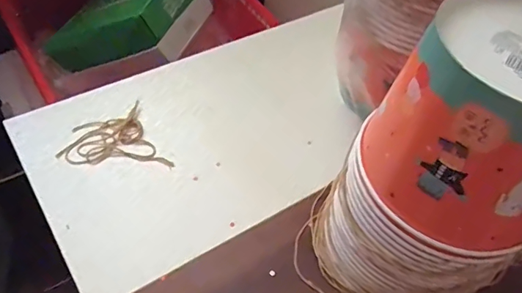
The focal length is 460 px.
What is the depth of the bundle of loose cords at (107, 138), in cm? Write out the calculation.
Opposite edges: (55, 156), (169, 160)
Actual size ~ 13.5 cm
Apparent size = sqrt((169 - 55)**2 + (160 - 156)**2) = 114 px
Depth = focal length * actual size / apparent size = 460 * 13.5 / 114 = 54.5 cm
